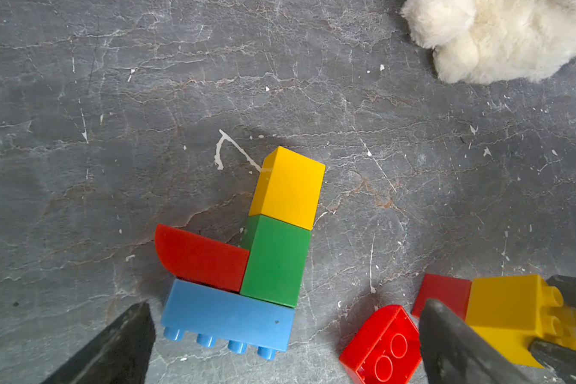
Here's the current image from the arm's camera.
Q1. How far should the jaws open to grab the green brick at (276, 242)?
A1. 0.031 meters

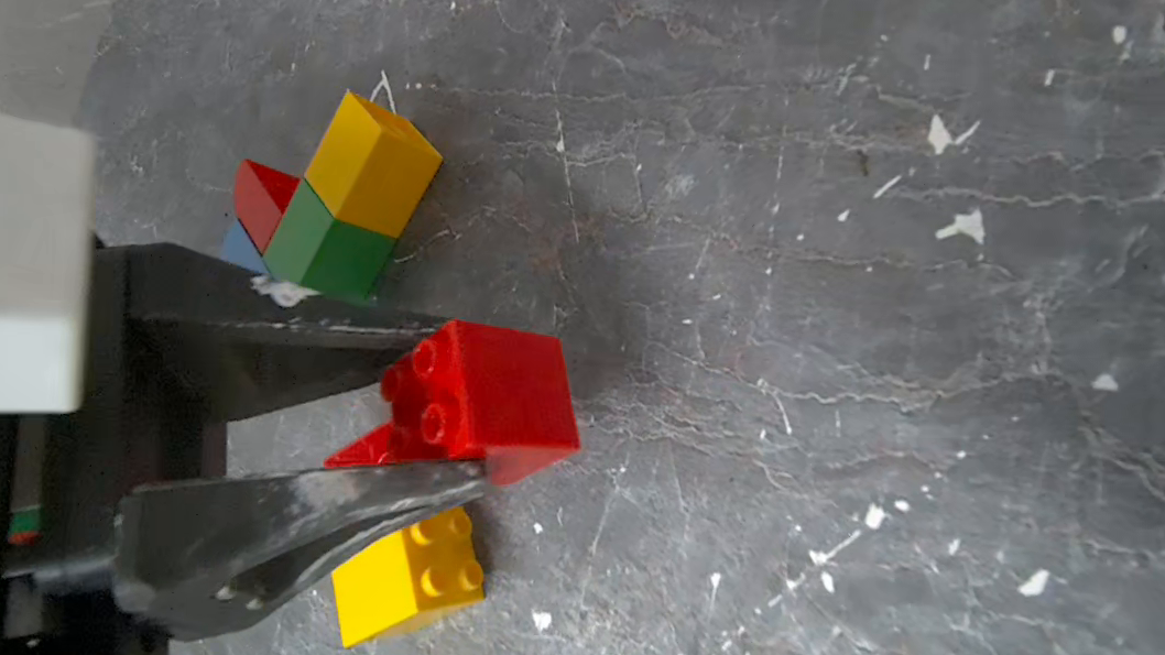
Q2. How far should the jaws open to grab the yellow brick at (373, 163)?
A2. 0.043 meters

